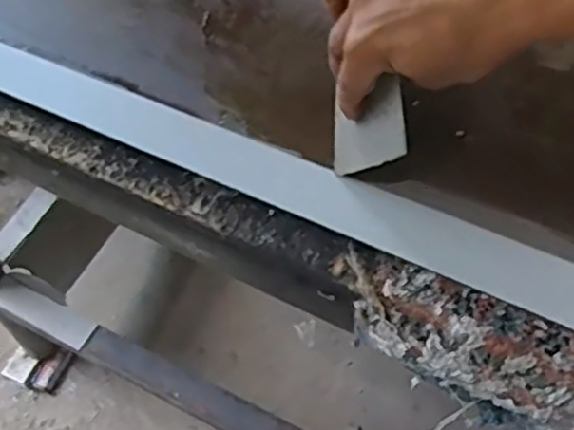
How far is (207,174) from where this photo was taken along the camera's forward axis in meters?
0.48

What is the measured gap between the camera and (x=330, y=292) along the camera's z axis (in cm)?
46.3

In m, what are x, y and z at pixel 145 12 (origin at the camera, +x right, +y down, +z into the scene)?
(-0.112, -0.160, 0.543)

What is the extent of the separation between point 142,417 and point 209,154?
39.38 inches

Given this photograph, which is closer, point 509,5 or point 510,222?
point 509,5

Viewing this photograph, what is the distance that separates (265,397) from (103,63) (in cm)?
98.4

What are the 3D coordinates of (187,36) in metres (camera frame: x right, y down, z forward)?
(-0.077, -0.137, 0.528)

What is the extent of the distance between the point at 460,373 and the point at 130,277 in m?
1.17

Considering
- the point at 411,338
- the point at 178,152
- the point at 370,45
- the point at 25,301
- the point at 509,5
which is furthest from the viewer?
the point at 25,301

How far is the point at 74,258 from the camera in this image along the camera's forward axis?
123.4cm

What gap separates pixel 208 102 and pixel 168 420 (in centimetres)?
98.6

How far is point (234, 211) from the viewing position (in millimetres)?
481

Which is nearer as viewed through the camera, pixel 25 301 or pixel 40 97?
pixel 40 97

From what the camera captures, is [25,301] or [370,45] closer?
[370,45]

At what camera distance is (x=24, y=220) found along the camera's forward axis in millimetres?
1204

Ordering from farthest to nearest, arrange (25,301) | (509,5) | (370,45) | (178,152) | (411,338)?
1. (25,301)
2. (178,152)
3. (411,338)
4. (370,45)
5. (509,5)

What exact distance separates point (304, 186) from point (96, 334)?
0.73 m

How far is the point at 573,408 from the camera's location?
398 millimetres

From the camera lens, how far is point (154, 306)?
59.14 inches

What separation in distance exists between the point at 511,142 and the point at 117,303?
1173 millimetres

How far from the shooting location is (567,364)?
402mm

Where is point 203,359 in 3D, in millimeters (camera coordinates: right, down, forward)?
(-178, 310, 1427)

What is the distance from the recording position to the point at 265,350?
1.38 m
